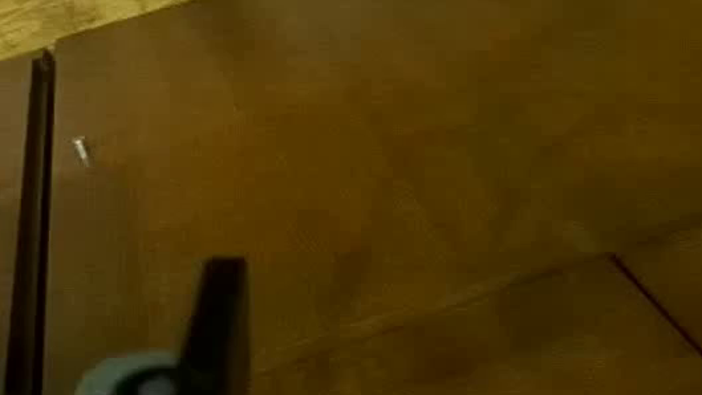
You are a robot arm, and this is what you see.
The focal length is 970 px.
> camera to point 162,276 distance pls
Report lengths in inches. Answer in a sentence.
Looking through the camera, point 162,276 is about 25 in away.
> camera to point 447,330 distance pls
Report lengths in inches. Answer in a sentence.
Looking through the camera, point 447,330 is about 21 in away.
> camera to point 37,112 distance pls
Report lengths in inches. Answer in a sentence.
Looking through the camera, point 37,112 is about 37 in away.
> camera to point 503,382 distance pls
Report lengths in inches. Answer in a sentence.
Looking through the camera, point 503,382 is about 19 in away.
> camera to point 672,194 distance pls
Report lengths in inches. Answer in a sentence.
Looking through the camera, point 672,194 is about 23 in away.
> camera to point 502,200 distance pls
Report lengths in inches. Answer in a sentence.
Looking through the camera, point 502,200 is about 24 in away.
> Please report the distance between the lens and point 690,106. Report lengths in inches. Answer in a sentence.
The z-distance from the camera to point 690,106 is 26 in.
